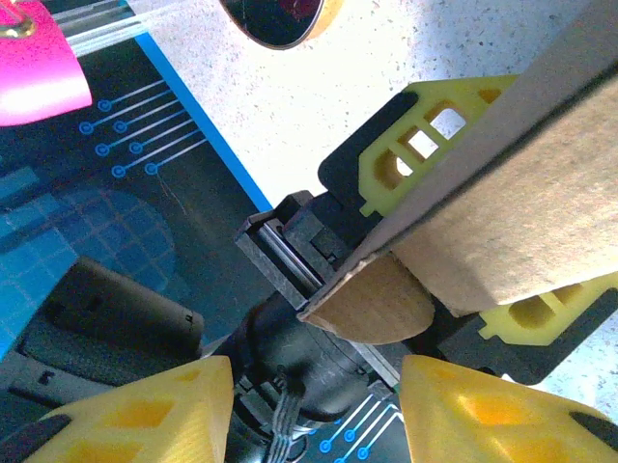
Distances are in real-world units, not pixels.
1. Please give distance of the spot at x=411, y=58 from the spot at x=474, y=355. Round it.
0.20 metres
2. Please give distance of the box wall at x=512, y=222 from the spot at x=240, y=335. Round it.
0.11 metres
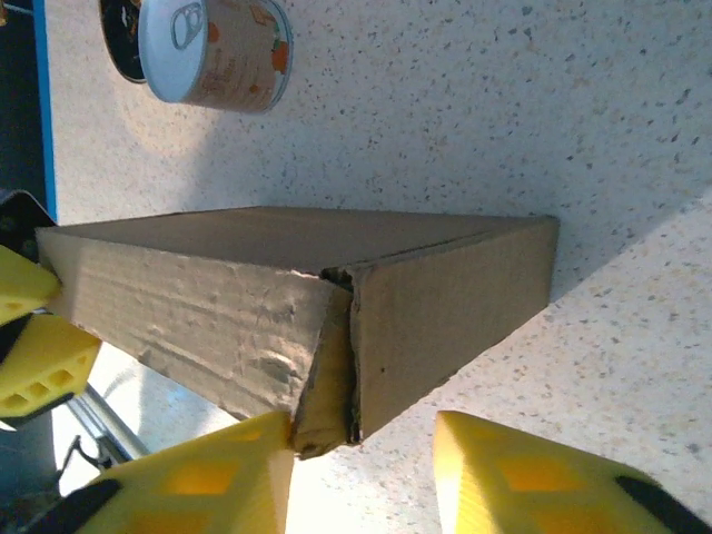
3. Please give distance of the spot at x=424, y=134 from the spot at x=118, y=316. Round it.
0.16 metres
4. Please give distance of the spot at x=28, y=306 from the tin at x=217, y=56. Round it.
0.16 metres
